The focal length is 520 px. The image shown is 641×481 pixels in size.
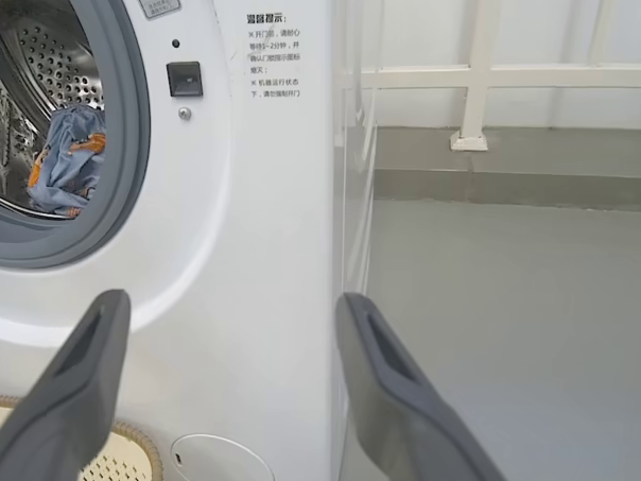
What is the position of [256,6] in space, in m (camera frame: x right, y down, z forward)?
(-0.034, -0.126, 0.271)

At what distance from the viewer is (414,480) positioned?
0.070 metres

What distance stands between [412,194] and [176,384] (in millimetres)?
725

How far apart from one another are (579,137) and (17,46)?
104.0 centimetres

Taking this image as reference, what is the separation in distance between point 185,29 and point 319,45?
0.281 feet

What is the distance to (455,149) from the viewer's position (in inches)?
43.49

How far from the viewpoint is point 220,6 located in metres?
0.273

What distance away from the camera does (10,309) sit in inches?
18.19

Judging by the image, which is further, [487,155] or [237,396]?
[487,155]

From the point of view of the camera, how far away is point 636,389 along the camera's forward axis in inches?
27.55

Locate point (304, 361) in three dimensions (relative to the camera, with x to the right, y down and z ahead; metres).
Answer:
(-0.014, 0.094, 0.412)

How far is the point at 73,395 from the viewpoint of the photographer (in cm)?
7.1

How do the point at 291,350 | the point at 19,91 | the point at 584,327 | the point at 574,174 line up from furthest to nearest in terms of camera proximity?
the point at 574,174 → the point at 584,327 → the point at 19,91 → the point at 291,350

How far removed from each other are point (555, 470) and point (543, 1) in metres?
0.771

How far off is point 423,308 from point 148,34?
24.44 inches

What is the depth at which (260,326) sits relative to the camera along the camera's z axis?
39.9 cm

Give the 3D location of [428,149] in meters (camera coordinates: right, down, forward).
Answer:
(0.214, -0.188, 1.112)

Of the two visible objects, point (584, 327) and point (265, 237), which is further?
point (584, 327)

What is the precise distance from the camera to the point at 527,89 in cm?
109.4

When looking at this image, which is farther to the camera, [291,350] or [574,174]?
[574,174]

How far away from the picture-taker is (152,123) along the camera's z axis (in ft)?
1.108

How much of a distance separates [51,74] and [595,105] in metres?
0.998

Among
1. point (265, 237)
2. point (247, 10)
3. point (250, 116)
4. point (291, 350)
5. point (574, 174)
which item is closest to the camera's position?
point (247, 10)
